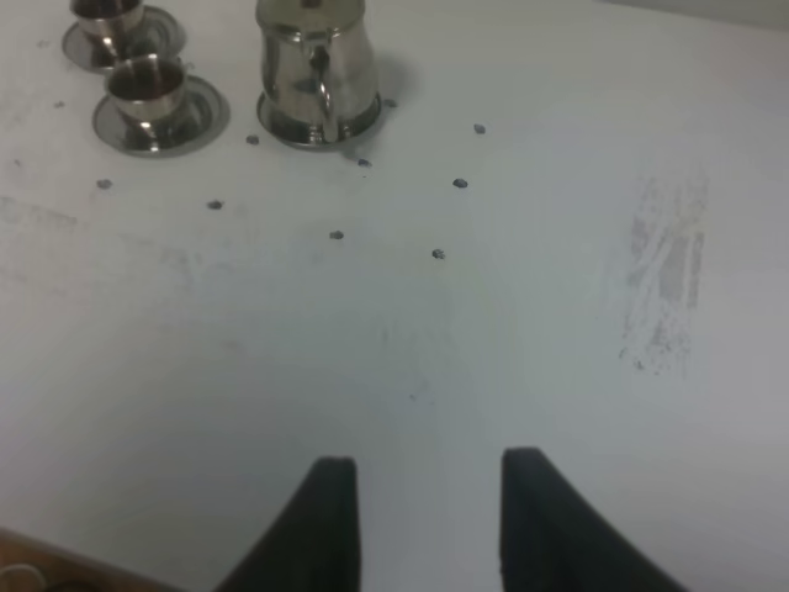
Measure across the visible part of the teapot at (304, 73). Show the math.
Real size ≈ 8.5 cm
Edges: (261, 74), (377, 72)
Size in pixels = √((377 - 261)² + (74 - 72)²) = 116 px
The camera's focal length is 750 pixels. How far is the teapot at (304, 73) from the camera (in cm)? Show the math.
Distance from the camera = focal length · real size / size in pixels = 750 · 8.5 / 116 = 55.0 cm
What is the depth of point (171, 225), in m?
0.50
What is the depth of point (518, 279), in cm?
48.0
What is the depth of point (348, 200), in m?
0.52
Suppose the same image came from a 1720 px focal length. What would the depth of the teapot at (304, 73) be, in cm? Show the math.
Distance from the camera = focal length · real size / size in pixels = 1720 · 8.5 / 116 = 126.0 cm
